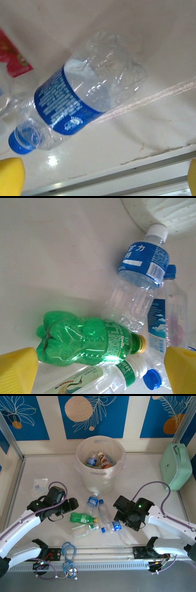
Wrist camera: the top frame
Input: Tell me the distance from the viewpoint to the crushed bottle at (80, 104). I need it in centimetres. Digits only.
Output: 15.0
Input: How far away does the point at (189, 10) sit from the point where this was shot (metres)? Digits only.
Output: 0.164
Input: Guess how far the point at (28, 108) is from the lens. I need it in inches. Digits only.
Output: 7.0
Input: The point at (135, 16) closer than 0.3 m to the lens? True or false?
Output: True
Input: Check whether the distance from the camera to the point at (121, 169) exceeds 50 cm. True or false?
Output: False
